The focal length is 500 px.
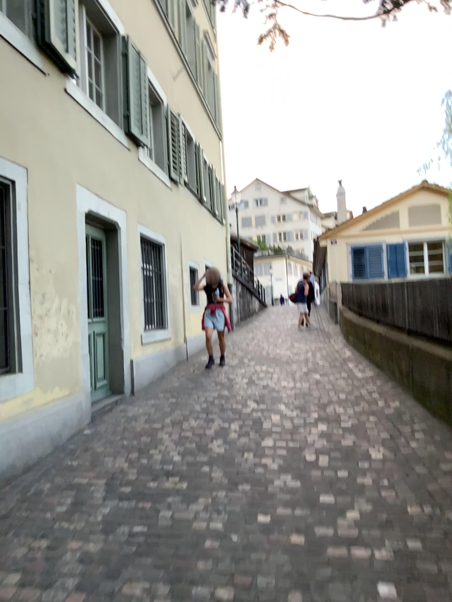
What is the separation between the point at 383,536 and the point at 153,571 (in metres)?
1.18

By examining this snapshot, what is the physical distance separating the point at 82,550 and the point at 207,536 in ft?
2.13

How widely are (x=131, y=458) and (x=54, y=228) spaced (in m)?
2.04

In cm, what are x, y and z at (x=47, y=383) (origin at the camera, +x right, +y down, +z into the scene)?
(-145, 73, 409)

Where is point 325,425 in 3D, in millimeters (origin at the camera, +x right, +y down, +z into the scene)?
(964, 1268, 4832)

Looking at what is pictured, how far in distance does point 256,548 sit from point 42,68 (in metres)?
3.91

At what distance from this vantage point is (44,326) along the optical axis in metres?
4.11

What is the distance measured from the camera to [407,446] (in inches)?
158

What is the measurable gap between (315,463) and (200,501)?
44.5 inches

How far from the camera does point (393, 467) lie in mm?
3562

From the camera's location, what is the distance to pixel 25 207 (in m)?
3.84

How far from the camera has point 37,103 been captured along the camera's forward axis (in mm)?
4055

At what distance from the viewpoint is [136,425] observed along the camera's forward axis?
16.0 ft

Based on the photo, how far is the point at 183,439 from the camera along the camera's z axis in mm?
4387

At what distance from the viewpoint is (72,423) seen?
14.9 ft

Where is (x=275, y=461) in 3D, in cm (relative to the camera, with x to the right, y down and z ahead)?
(39, 128, 384)

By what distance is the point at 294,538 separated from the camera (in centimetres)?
266
